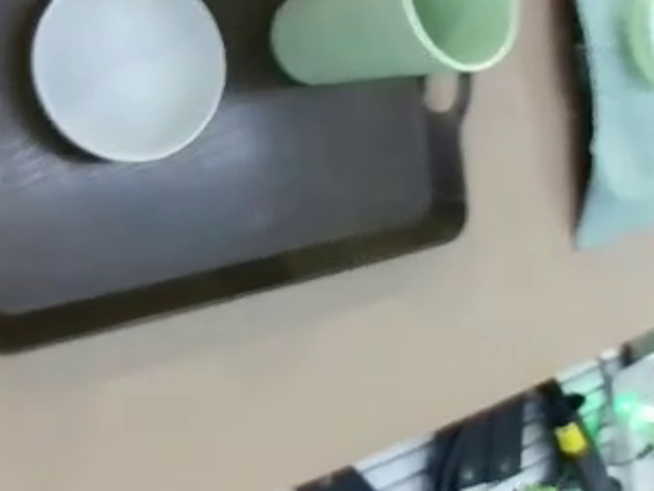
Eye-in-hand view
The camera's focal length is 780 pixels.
Input: Work out how far the point at column 407, row 29 is from the camera's viewpoint. Report lengths in millimeters. Roughly is fine.
Output: 425 millimetres
Input: Going by depth from the camera, is the point at column 495, row 274 the nearer one relative to the point at column 259, row 397?
Output: Nope
Input: farther from camera: the point at column 642, row 278 than the point at column 72, row 332?
Output: Yep
Input: Please estimate how far the point at column 495, row 274 lies from the point at column 259, row 397. Report lengths in millimeters. Roughly is fine.
Output: 297 millimetres
